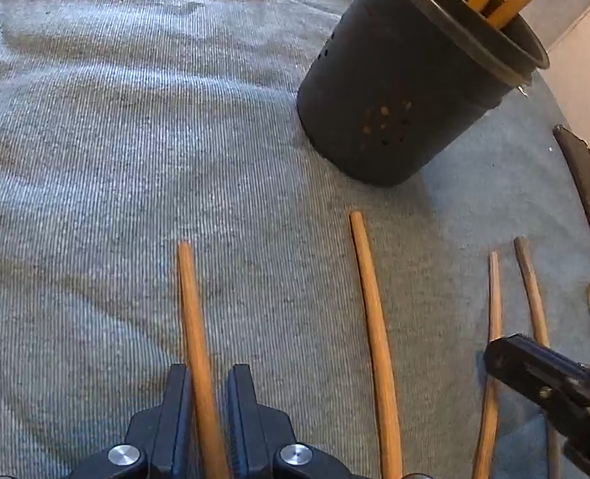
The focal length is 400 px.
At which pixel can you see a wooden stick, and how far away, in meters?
(197, 321), 0.129 meters

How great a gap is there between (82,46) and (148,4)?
55mm

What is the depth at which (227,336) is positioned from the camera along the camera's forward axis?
0.435 feet

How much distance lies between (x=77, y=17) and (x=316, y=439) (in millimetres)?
228

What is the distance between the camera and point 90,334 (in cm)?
11.3

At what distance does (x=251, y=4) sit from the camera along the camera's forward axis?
0.23 meters

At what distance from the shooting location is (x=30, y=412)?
9.4 centimetres

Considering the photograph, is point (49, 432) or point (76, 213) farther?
point (76, 213)

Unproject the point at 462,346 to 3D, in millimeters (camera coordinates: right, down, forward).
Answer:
(84, 49, 179)

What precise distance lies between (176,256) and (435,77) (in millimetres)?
115

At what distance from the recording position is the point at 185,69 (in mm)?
176

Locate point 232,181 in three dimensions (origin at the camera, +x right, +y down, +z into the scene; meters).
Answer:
(-0.025, -0.024, 0.160)

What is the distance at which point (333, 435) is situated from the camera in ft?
0.44

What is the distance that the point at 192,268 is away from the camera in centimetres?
13.7

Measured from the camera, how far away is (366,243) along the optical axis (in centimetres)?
17.1

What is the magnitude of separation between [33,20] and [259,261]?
17.3 cm

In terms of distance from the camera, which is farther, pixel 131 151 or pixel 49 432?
pixel 131 151

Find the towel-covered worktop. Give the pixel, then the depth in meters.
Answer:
[17, 133], 0.128 meters

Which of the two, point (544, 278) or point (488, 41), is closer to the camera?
point (488, 41)
